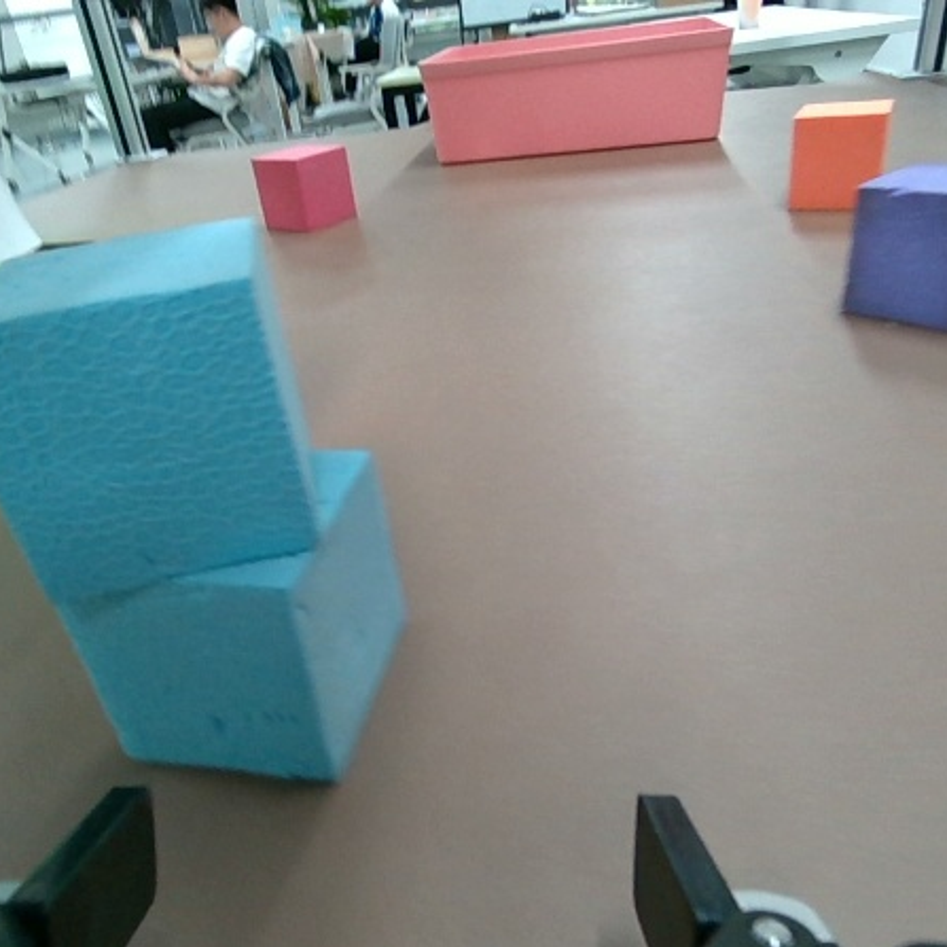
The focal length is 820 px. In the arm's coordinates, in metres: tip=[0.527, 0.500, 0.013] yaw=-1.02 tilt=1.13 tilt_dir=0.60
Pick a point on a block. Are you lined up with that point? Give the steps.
Block: pixel (939, 238)
Spot straight below the gripper: (418, 876)
Gap right in the picture ≈ 0.235 m
Gap up in the picture ≈ 0.263 m
Picture right, in the arm's axes = (cos(yaw), sin(yaw)) = (cos(-1.02), sin(-1.02)) = (0.523, -0.852)
Picture up, in the arm's axes = (-sin(yaw), cos(yaw)) = (0.852, 0.523)
Move = gap right * picture right + gap up * picture up = 0.235 * (0.523, -0.852) + 0.263 * (0.852, 0.523) = (0.347, -0.063) m
Target = tip + move = (0.527, 0.500) + (0.347, -0.063) = (0.874, 0.437) m
Distance to move = sqrt(0.347^2 + (-0.063)^2) = 0.353 m
Lined up (within 0.02 m)? 0.353 >= 0.02, so no
